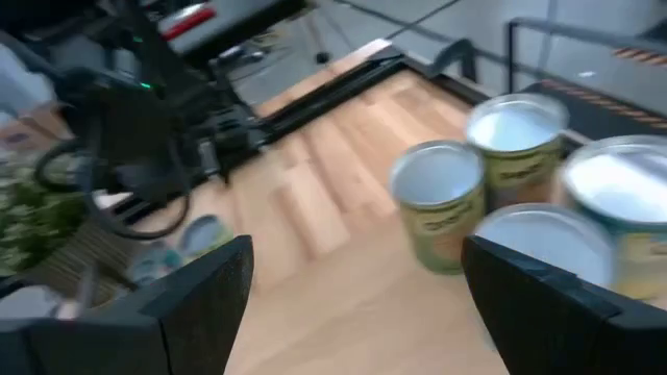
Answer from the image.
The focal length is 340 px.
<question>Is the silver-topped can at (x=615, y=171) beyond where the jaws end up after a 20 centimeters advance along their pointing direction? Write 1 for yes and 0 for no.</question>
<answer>0</answer>
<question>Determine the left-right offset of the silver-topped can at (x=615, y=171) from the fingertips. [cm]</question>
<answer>right by 16.2 centimeters</answer>
